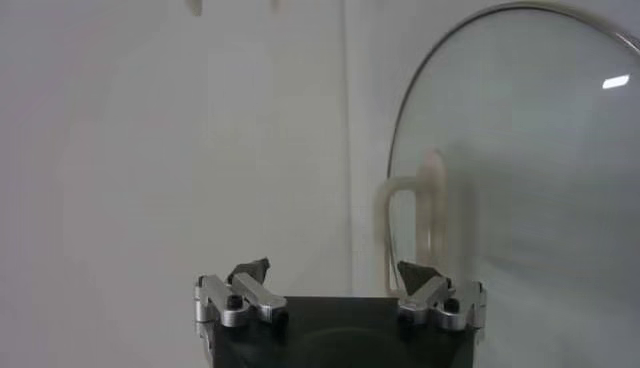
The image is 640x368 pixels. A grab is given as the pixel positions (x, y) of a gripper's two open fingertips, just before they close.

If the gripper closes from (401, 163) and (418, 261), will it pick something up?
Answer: Yes

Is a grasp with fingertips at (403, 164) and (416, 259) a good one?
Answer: Yes

